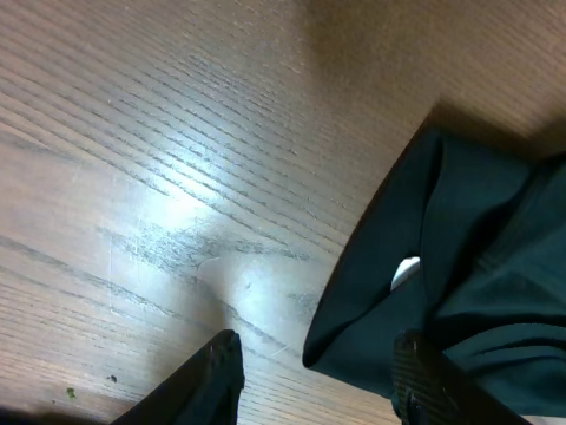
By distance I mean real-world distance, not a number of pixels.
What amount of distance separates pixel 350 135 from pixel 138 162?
0.380ft

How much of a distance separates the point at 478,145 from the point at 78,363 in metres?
0.289

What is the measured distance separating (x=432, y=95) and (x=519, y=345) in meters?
0.177

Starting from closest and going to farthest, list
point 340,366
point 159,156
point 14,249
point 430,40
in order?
point 430,40 → point 159,156 → point 14,249 → point 340,366

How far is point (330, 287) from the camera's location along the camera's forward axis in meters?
0.245

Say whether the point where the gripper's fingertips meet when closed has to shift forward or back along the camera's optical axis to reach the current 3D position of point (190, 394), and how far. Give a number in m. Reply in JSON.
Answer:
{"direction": "back", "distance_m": 0.030}

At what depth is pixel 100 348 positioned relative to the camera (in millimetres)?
265

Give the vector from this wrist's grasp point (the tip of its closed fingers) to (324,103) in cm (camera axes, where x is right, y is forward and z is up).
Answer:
(1.4, 10.6, 9.1)

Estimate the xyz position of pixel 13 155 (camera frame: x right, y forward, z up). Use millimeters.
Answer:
(-140, 212, 30)

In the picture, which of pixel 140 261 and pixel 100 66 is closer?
pixel 100 66

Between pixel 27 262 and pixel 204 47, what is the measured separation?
163 millimetres

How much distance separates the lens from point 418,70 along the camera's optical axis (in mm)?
194

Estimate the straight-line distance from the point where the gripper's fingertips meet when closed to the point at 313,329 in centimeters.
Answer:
17.0

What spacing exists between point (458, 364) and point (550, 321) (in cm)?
6.6

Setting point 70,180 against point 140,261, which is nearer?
point 70,180

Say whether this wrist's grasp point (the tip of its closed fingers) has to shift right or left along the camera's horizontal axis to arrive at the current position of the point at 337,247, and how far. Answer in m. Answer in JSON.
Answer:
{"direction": "right", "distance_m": 0.026}

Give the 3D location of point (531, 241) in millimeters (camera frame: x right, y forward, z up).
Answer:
(142, 206, -17)

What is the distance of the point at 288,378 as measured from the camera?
0.917ft

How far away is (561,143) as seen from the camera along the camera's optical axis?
21.0 centimetres

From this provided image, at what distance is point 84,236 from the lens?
23.2 cm

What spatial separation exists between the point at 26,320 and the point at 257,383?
6.12 inches

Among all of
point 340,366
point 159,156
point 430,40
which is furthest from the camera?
point 340,366

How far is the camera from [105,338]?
26.2cm

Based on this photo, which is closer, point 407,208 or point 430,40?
point 430,40

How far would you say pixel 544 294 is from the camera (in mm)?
223

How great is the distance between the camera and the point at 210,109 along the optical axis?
20.3cm

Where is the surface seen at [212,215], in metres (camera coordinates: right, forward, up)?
(-0.040, 0.227, -0.002)
